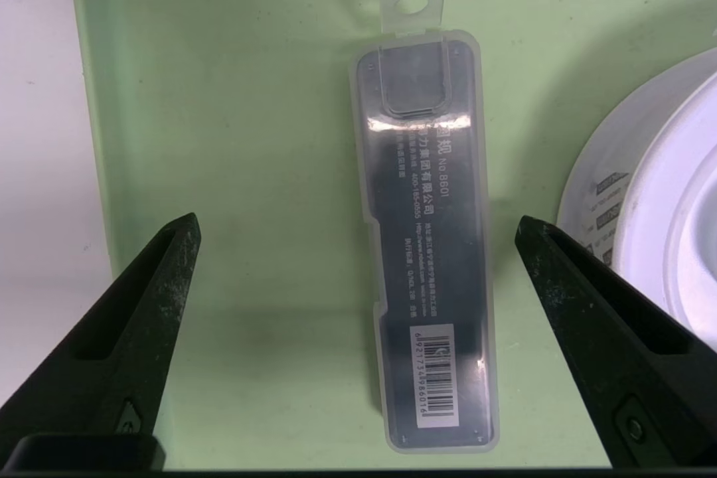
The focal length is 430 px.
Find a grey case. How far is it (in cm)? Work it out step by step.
Location: (424, 266)
Opposite edges: (413, 36), (438, 451)
Span in pixels = √((438 − 413)² + (451 − 36)²) = 416 px
Real span ≈ 12.4 cm
Depth = focal length × real span ÷ span in pixels = 430 × 12.4 ÷ 416 = 12.8 cm
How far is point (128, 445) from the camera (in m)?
0.06
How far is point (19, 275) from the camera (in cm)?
16.3
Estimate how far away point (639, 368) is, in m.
0.07
